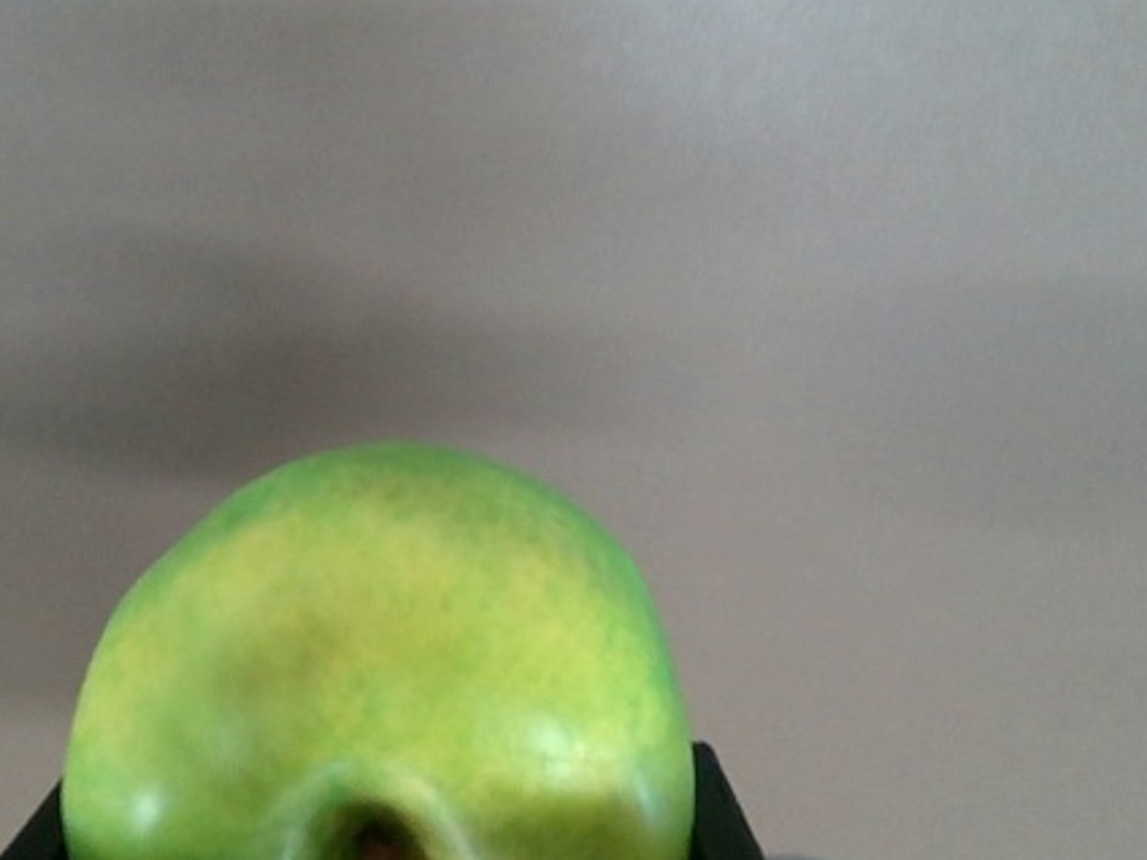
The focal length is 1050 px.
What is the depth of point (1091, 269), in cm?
32.4
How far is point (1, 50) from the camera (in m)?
0.313
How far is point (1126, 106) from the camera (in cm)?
30.7
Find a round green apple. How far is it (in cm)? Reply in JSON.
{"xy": [380, 777], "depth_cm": 11.2}
